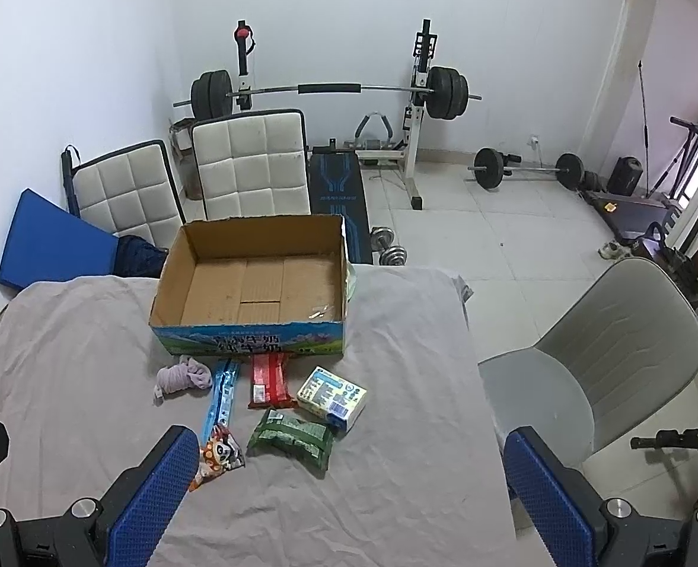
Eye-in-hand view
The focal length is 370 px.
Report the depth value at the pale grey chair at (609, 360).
The pale grey chair at (609, 360) sits about 30.3 inches away.
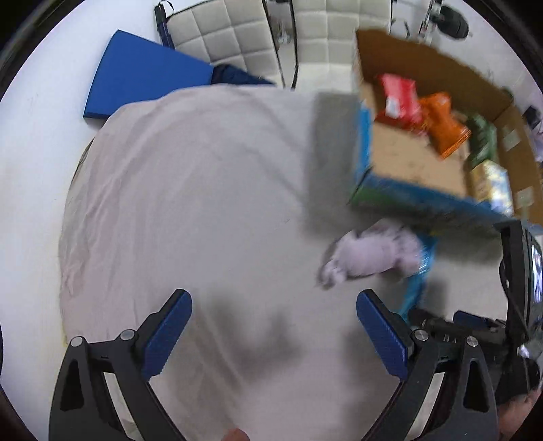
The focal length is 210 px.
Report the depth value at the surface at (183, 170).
The surface at (183, 170) sits about 10.9 inches away.
